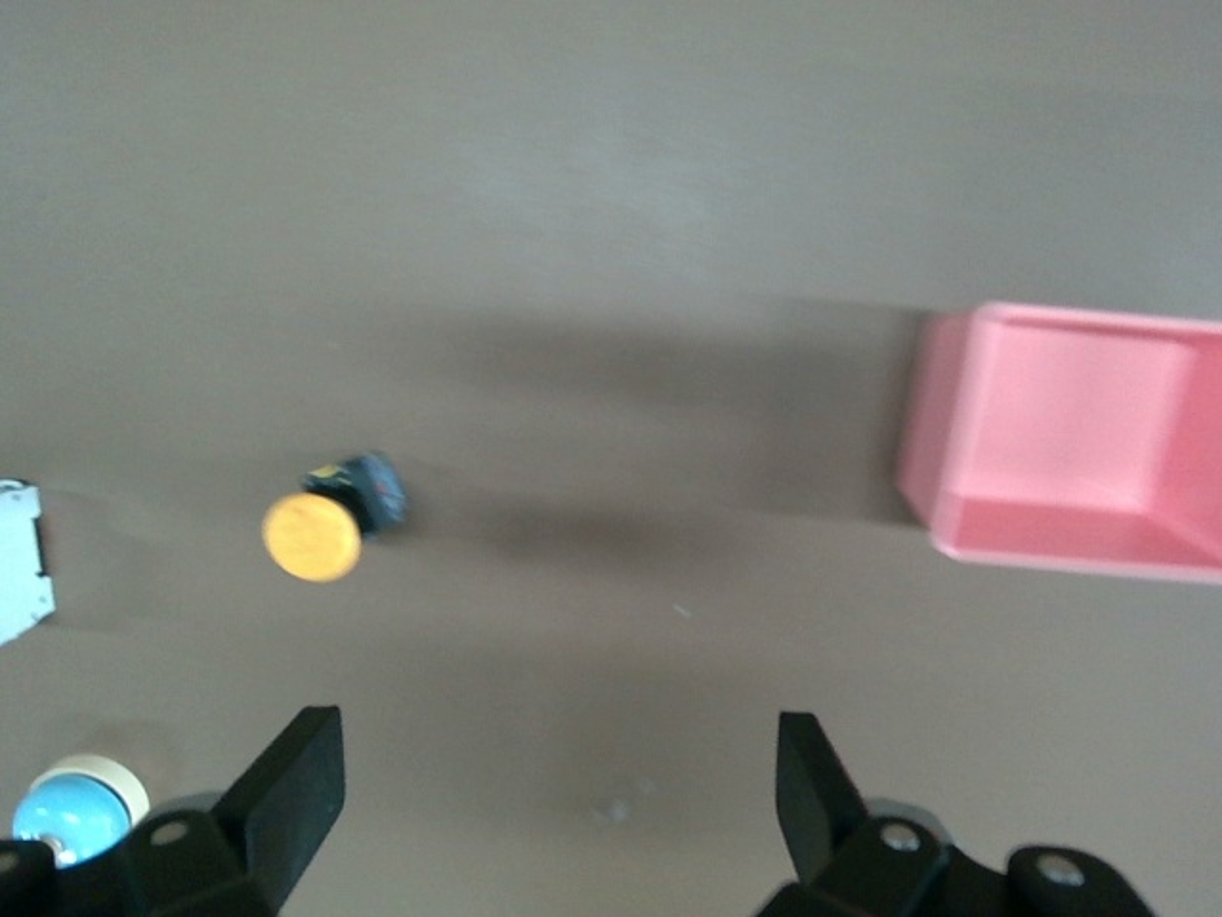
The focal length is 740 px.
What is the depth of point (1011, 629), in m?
0.408
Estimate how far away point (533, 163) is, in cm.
34.8
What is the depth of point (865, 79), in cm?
33.8
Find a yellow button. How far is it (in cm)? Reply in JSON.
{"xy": [312, 535], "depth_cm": 31.1}
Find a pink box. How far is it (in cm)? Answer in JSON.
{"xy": [1062, 440], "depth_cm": 38.0}
